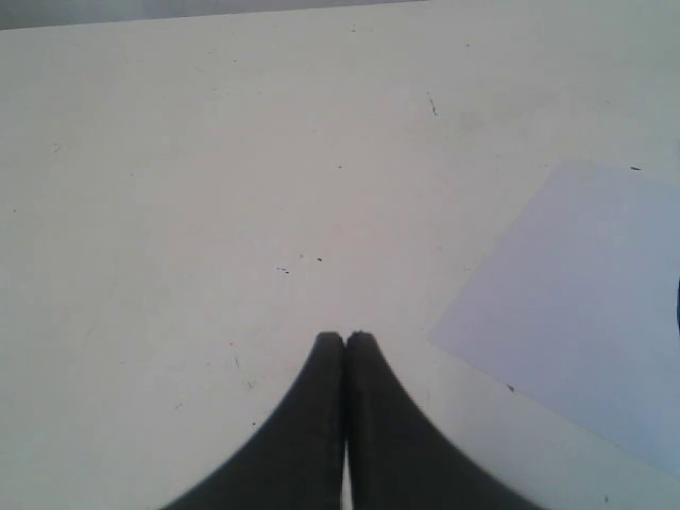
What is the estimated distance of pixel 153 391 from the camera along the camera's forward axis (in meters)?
0.263

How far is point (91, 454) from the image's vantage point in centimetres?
24.0

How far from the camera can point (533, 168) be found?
0.391 meters

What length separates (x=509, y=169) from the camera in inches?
15.39

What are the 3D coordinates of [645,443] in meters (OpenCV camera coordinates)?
(0.137, 0.094, 0.235)

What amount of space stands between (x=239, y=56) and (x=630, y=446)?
0.487 m

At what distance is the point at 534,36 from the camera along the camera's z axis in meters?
0.559

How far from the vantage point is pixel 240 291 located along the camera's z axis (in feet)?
1.021

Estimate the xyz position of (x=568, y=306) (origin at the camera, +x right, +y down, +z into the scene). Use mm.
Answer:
(129, 42, 294)

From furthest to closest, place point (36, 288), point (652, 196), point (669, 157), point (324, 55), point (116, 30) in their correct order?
point (116, 30), point (324, 55), point (669, 157), point (652, 196), point (36, 288)

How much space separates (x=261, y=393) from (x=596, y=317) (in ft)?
0.603

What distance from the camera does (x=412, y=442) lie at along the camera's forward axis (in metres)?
0.075

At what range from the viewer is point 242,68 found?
53.4 centimetres

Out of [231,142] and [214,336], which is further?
[231,142]

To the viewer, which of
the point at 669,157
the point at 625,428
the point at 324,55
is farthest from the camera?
the point at 324,55

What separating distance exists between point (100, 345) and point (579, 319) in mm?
260

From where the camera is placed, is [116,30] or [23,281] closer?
[23,281]

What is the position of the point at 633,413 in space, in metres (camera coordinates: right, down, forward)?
(0.137, 0.085, 0.246)

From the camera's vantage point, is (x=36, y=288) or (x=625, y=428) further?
(x=36, y=288)

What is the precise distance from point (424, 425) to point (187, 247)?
0.287 meters

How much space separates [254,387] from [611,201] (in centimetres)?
26.6

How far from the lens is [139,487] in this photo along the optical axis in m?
0.228

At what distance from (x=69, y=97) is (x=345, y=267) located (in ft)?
1.169
